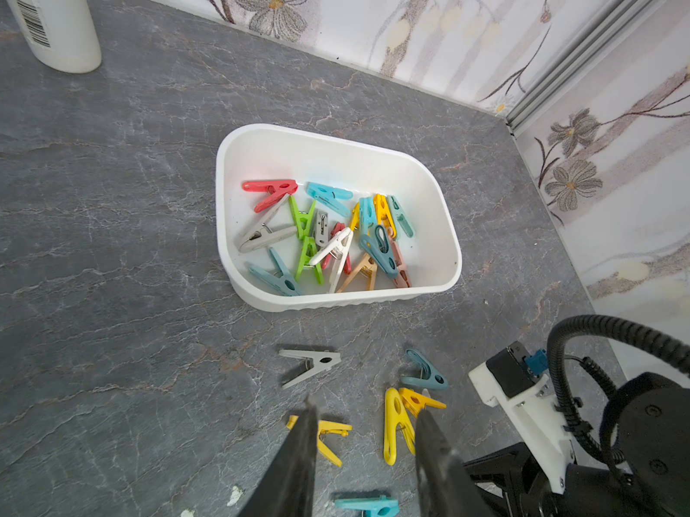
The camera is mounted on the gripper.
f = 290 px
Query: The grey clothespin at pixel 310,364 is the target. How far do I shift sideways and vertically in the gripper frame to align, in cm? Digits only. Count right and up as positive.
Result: (-4.8, -11.3)
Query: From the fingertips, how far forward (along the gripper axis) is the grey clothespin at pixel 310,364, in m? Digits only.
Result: 0.132
